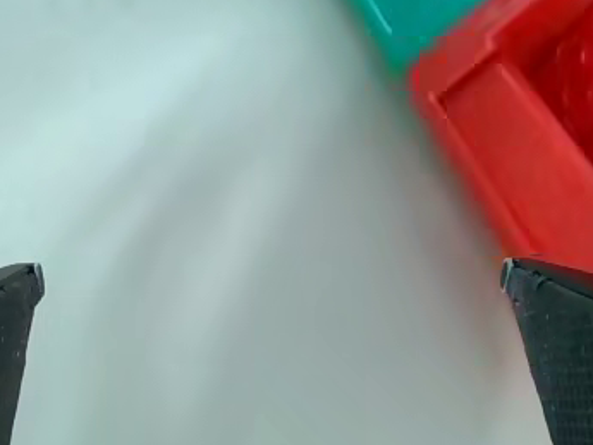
* **the surface at (146,33) ↔ the surface at (200,203) distance:** 8 centimetres
* **camera-to-surface at (277,224) distance:** 21 centimetres
* **the surface at (200,203) range from camera:** 22 centimetres
* **the surface at (131,115) depth value:** 23 centimetres
* **camera range to the surface at (146,33):** 26 centimetres
* **distance camera to the surface at (514,279):** 11 centimetres
* **the surface at (562,141) depth estimate:** 18 centimetres
* **depth to the surface at (169,256):** 20 centimetres
